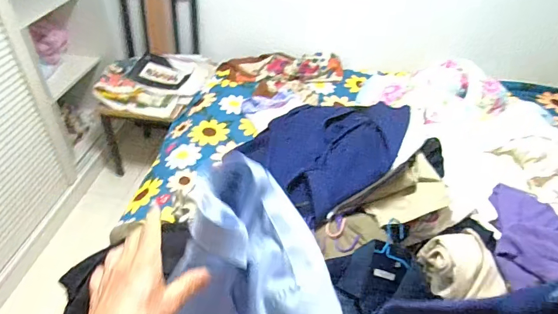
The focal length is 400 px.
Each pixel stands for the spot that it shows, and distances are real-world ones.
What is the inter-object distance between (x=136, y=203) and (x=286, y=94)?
738mm

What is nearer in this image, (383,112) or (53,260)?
(383,112)

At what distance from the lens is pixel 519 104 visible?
1600 mm

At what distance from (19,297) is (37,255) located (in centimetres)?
17.1

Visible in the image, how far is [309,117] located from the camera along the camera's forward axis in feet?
3.907

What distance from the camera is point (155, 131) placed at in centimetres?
223.1

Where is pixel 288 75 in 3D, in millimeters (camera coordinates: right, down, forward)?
(42, -377, 1833)

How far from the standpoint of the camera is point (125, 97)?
183.0cm

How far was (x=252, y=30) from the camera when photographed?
2613 mm

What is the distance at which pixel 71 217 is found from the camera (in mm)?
1810

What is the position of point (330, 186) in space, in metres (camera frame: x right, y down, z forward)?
(0.130, 0.074, 0.995)

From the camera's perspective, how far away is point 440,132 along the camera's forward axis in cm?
134.9

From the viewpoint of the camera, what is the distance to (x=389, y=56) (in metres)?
2.765

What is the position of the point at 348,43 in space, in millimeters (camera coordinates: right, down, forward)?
(491, -805, 2811)

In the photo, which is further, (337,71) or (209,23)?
(209,23)

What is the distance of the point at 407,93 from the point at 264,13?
55.12 inches

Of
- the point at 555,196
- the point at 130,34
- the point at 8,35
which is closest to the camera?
the point at 555,196

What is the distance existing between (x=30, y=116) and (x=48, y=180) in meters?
0.307

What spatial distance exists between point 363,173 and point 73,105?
1784mm

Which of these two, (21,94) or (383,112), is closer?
(383,112)

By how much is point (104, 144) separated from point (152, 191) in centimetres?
93.7

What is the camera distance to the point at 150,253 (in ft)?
1.221

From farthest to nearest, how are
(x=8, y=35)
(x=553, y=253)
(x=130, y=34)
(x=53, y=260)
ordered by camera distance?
(x=130, y=34) → (x=53, y=260) → (x=8, y=35) → (x=553, y=253)
